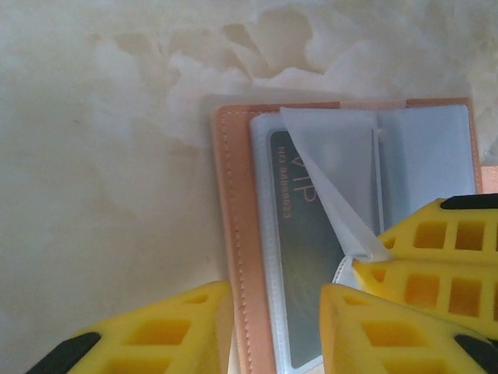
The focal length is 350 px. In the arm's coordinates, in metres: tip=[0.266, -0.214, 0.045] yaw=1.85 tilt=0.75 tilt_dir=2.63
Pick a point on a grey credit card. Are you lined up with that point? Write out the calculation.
Grey credit card: pixel (301, 232)
Where the gripper would land if it went straight down: (226, 274)
Offset right in the image ≈ 0.024 m
Offset up in the image ≈ 0.015 m
Image right, in the arm's axes = (cos(yaw), sin(yaw)) = (cos(1.85), sin(1.85)) = (-0.276, 0.961)
Image up, in the arm's axes = (-sin(yaw), cos(yaw)) = (-0.961, -0.276)
Move = offset right · image right + offset up · image up = 0.024 · (-0.276, 0.961) + 0.015 · (-0.961, -0.276) = (-0.021, 0.019) m
New position = tip + move = (0.266, -0.214) + (-0.021, 0.019) = (0.245, -0.195) m
Length of the move = √((-0.021)² + 0.019²) = 0.028 m
Lined up (within 0.02 m)? 0.028 ≥ 0.02, so no
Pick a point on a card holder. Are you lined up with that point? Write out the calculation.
Card holder: pixel (231, 189)
Where the gripper would land if it went straight down: (226, 274)
Offset right in the image ≈ 0.000 m
Offset up in the image ≈ 0.030 m
Image right, in the arm's axes = (cos(yaw), sin(yaw)) = (cos(1.85), sin(1.85)) = (-0.276, 0.961)
Image up, in the arm's axes = (-sin(yaw), cos(yaw)) = (-0.961, -0.276)
Move = offset right · image right + offset up · image up = 0.000 · (-0.276, 0.961) + 0.030 · (-0.961, -0.276) = (-0.029, -0.008) m
New position = tip + move = (0.266, -0.214) + (-0.029, -0.008) = (0.237, -0.222) m
Length of the move = √((-0.029)² + (-0.008)²) = 0.030 m
Lined up (within 0.02 m)? 0.030 ≥ 0.02, so no
